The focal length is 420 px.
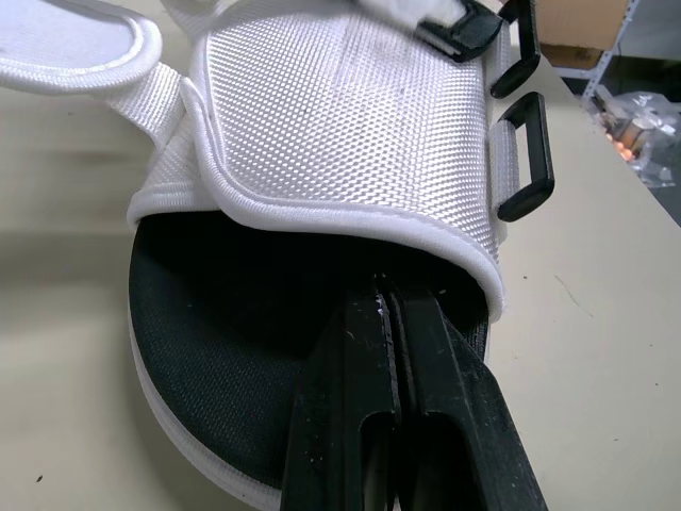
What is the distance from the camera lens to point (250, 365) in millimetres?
94

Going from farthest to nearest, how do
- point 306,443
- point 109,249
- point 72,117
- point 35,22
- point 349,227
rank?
point 72,117 > point 109,249 > point 35,22 > point 349,227 > point 306,443

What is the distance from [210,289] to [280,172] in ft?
0.122

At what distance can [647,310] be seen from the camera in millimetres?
137

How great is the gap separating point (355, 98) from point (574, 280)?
0.098 m

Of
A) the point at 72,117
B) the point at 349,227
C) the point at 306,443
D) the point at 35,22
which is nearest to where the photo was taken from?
the point at 306,443

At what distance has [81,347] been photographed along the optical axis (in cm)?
10.6

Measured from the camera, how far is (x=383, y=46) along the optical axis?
11.1 cm

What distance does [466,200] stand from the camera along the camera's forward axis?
91 mm

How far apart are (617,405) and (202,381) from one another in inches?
4.23

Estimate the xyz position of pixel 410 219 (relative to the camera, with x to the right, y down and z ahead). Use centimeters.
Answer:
(1.2, -0.7, 7.8)

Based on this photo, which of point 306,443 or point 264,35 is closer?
point 306,443

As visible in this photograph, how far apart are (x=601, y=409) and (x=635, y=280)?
0.188ft

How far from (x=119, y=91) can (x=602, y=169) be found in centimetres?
19.6

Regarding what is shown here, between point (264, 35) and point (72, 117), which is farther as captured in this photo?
point (72, 117)

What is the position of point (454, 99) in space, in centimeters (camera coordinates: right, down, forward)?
(2.9, -4.2, 11.0)

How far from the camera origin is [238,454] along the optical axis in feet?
0.268

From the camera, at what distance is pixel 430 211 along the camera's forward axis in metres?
0.082

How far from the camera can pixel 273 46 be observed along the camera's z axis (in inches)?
4.24

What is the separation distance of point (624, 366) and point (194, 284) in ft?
0.401

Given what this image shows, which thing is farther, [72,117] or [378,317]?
[72,117]

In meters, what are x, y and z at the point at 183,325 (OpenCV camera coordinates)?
(-0.038, 0.016, 0.098)

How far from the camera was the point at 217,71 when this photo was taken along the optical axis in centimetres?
10.7
